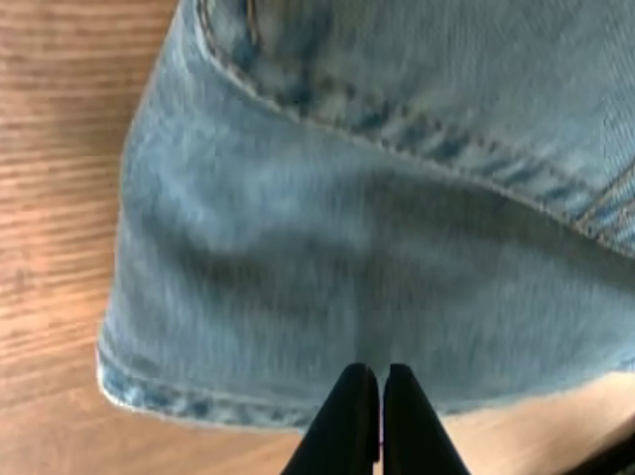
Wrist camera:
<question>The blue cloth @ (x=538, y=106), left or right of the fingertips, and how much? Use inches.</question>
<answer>I'd say 1.3in right.</answer>
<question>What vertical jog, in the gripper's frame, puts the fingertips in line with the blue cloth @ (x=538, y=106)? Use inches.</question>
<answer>Move 1.5in up.</answer>
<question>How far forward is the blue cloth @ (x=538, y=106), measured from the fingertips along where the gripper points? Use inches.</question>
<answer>The blue cloth @ (x=538, y=106) is 1.5in ahead.</answer>
